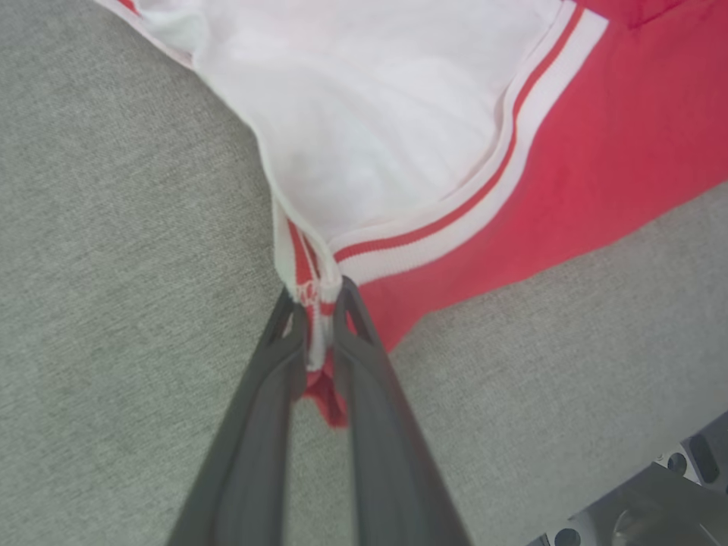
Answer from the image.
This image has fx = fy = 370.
The vector from the surface at (465,314) to the surface at (532,66) has a length of 0.101m.
The estimated depth of the surface at (474,20) from the camera is 0.140m.
The photo places the surface at (487,197) at a depth of 0.141m.
